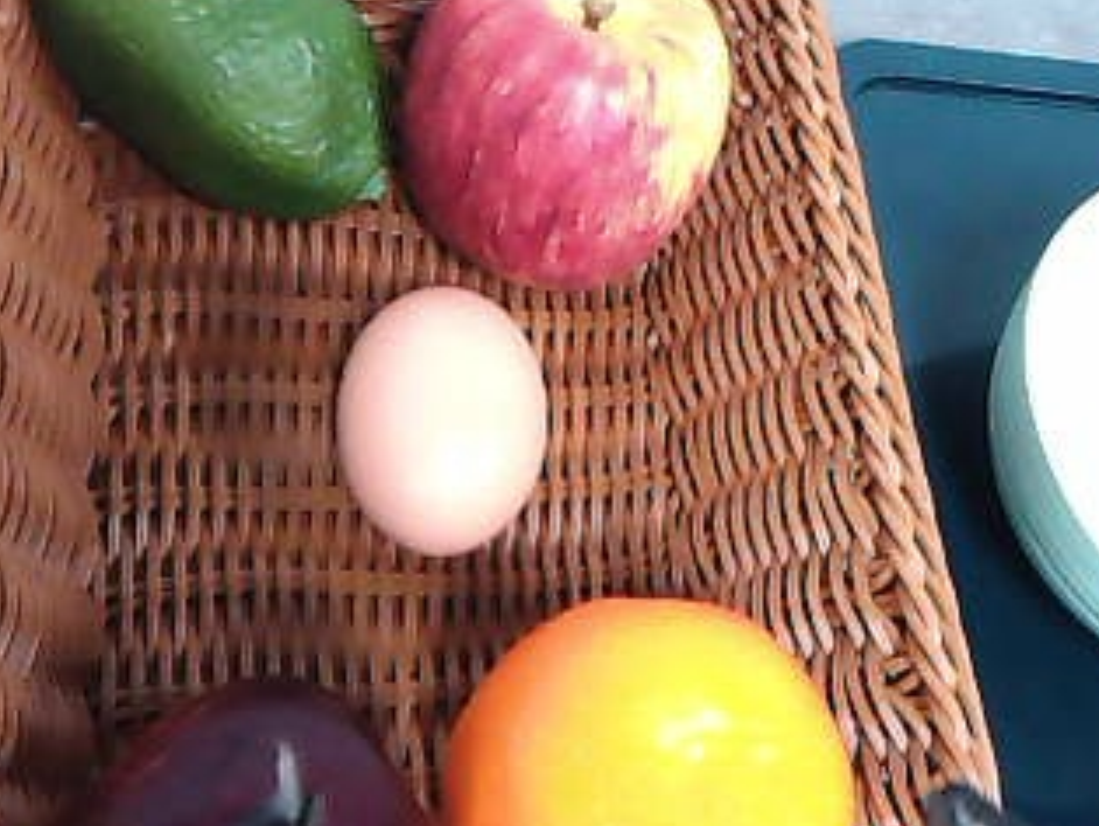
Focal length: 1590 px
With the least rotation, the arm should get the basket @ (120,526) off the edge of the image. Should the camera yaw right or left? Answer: Right.
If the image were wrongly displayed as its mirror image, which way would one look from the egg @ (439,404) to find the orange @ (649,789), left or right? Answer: Left.
